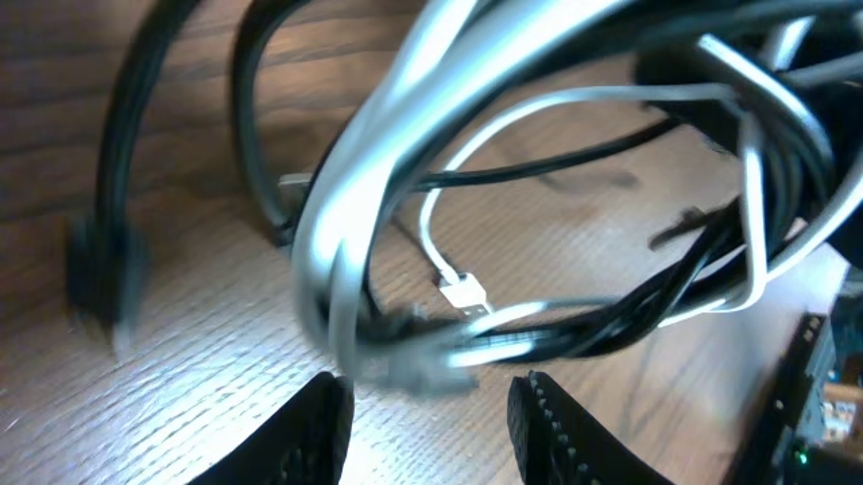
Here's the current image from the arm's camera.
camera depth of the small black plug seen at (x=105, y=251) - 11.5 cm
the small black plug seen at (x=105, y=251) maximum length - 2.9 cm
